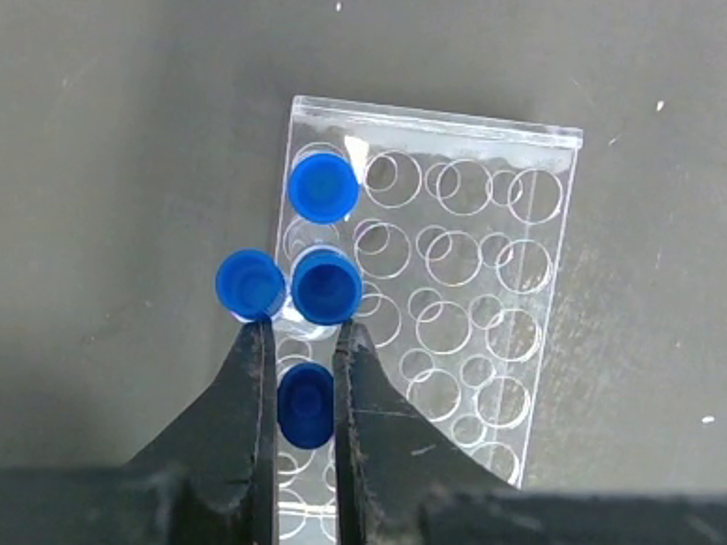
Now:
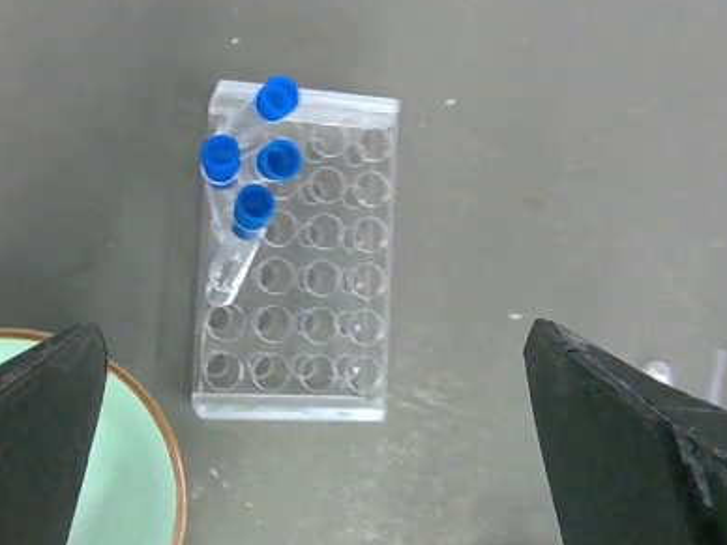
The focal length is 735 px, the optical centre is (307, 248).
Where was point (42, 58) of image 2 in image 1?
[51, 33]
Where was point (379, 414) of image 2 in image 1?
hidden
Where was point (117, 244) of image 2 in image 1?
[154, 303]
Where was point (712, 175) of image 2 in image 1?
out of view
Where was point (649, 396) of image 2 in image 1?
on the gripper
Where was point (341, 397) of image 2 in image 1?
hidden
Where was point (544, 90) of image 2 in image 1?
out of view
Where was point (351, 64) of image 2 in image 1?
[512, 43]
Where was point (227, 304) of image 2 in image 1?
hidden
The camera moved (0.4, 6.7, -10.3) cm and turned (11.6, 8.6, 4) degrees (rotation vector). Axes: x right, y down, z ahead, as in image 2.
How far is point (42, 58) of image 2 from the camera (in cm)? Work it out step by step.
Match in image 1: (51, 33)
Lens distortion: small
With the camera's turn undone = (51, 33) rotated by (-11.6, -8.6, -4) degrees = (-79, 201)
Parallax in y = 201 - 58 = 143 px
Pixels from centre = 201 - 248 = -47 px
Depth = (focal length * move down - pixels from centre * move ahead) / parallax = (735 * 6.7 - (-47) * (-10.3)) / 143 = (4924.5 - 484.1) / 143 = 4440.4 / 143 = 31.1 cm
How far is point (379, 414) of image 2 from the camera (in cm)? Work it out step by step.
Match in image 1: hidden, so can't triangulate
Estimated depth: about 33.1 cm
